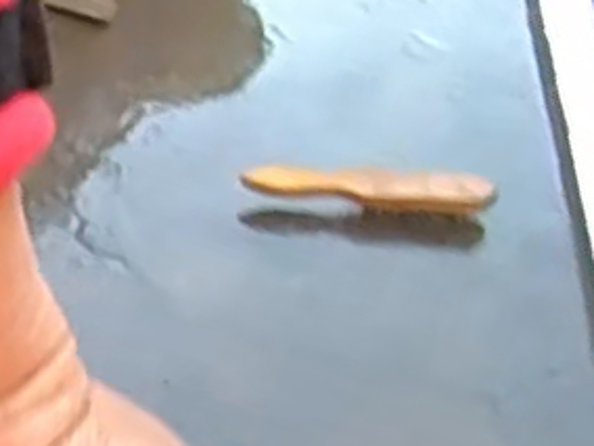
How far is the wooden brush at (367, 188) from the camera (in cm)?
133.7
